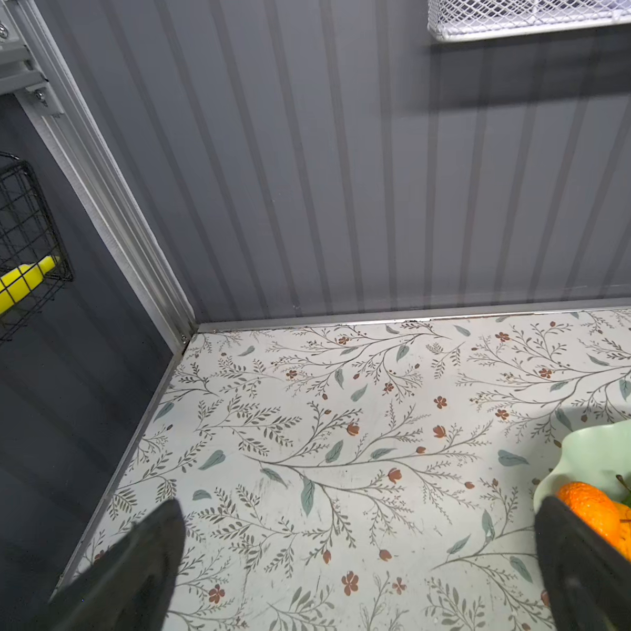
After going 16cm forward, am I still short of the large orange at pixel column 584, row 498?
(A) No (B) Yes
(A) No
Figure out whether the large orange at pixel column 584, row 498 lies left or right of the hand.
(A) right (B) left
(A) right
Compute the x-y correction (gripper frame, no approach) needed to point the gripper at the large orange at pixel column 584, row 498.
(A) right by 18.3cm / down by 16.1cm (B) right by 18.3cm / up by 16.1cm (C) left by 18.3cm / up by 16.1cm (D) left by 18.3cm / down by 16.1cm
(A) right by 18.3cm / down by 16.1cm
